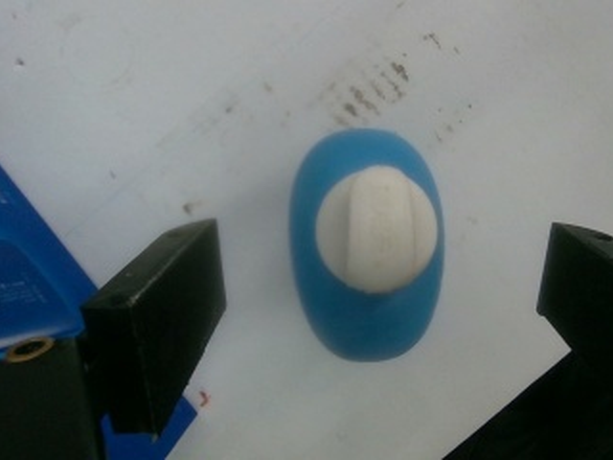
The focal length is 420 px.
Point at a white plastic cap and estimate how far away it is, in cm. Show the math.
Position in the image: (376, 225)
Edge pixels: (330, 190), (421, 270)
Apparent size = √((421 − 330)² + (270 − 190)²) = 121 px
Actual size ≈ 3.2 cm
Distance = focal length × actual size ÷ apparent size = 420 × 3.2 ÷ 121 = 11.1 cm
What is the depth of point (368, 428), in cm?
29.7
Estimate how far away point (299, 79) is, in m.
0.295
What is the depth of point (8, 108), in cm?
28.7
